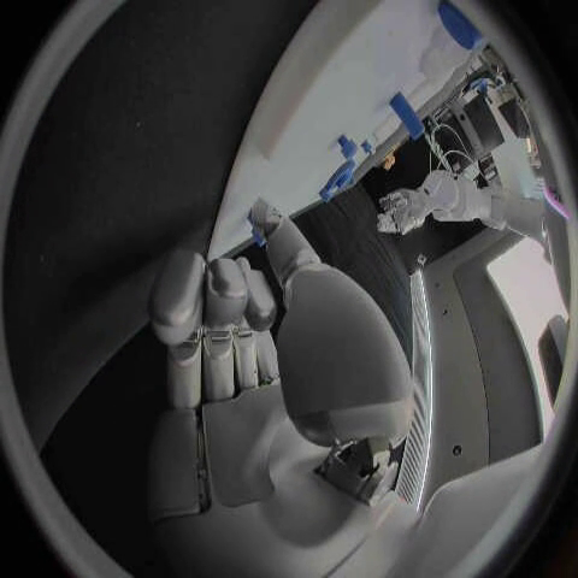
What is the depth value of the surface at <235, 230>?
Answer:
Roughly 151 millimetres
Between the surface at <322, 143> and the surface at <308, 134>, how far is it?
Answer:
Roughly 28 millimetres
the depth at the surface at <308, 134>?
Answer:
Roughly 77 millimetres
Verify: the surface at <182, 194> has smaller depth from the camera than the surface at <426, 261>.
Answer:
Yes
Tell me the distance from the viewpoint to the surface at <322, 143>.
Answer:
Roughly 98 millimetres
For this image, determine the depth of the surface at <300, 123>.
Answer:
Roughly 64 millimetres
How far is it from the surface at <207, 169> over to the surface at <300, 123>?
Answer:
Roughly 51 millimetres
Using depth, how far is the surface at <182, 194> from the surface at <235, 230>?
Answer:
Roughly 81 millimetres
